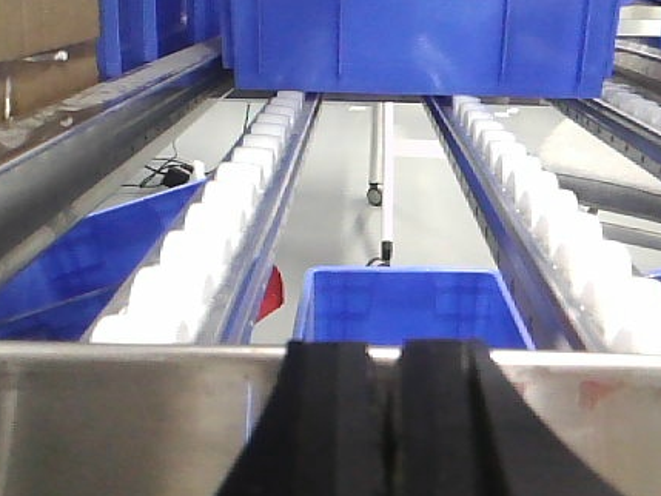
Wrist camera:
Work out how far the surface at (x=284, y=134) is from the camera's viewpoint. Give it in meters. The surface at (x=284, y=134) appears at a camera distance of 0.530 meters.
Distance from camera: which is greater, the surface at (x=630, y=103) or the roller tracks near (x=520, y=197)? Of the surface at (x=630, y=103) and the roller tracks near (x=520, y=197), the one sitting further away is the surface at (x=630, y=103).
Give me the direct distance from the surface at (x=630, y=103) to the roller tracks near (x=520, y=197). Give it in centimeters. The distance separating the surface at (x=630, y=103) and the roller tracks near (x=520, y=197) is roughly 30.9 centimeters.
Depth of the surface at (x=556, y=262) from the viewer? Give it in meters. The range from the camera to the surface at (x=556, y=262) is 0.313 meters.
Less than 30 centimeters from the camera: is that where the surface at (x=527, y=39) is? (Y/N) N
